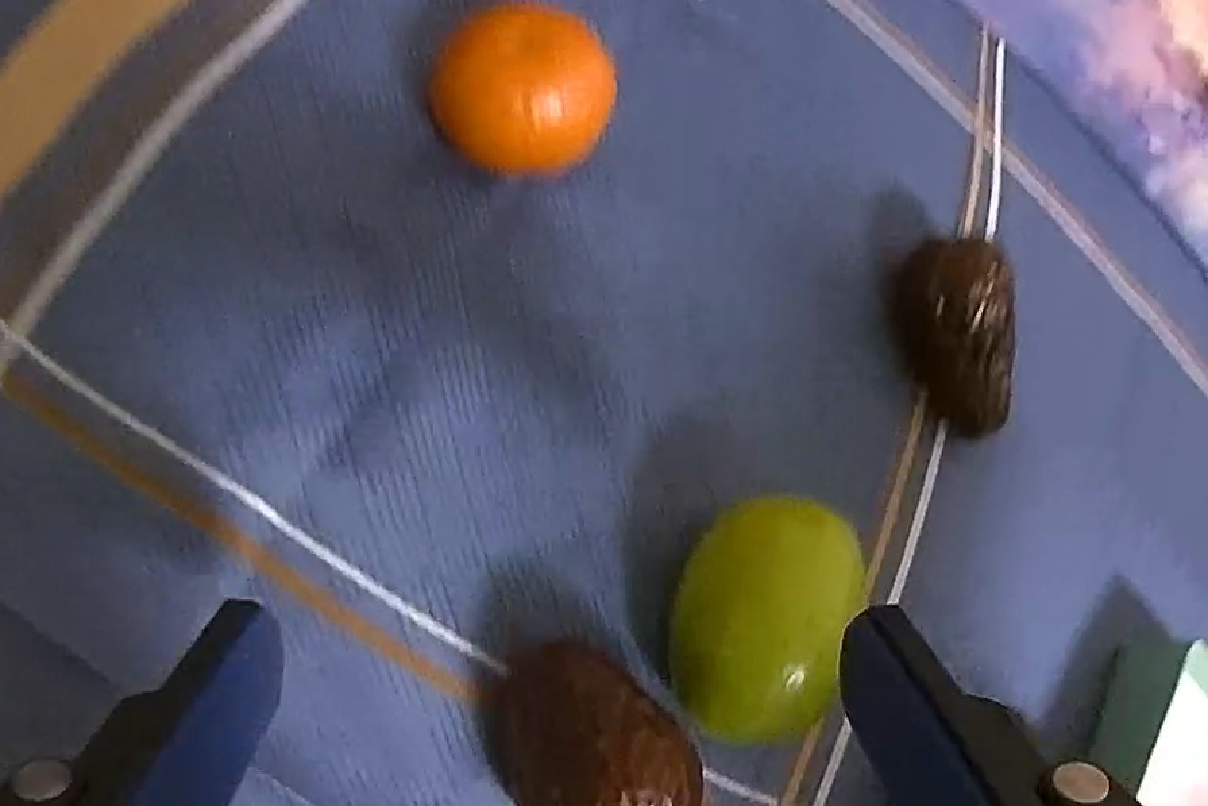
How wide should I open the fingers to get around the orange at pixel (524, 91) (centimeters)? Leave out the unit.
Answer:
4
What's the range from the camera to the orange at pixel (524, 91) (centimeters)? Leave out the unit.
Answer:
16
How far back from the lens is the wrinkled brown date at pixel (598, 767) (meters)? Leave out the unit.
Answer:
0.13
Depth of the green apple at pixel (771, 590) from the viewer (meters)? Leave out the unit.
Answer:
0.14
